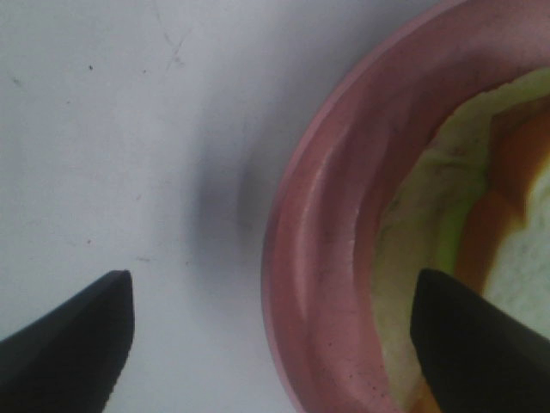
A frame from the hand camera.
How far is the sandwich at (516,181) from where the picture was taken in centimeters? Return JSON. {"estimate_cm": 13.7}
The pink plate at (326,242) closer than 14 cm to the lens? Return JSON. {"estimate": false}
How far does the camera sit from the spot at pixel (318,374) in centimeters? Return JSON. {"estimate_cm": 18.6}
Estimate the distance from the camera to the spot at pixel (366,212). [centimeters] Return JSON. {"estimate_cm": 17.2}
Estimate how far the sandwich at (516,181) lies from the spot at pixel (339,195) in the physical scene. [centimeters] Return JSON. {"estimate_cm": 6.2}
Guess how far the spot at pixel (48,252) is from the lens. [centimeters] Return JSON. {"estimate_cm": 17.6}
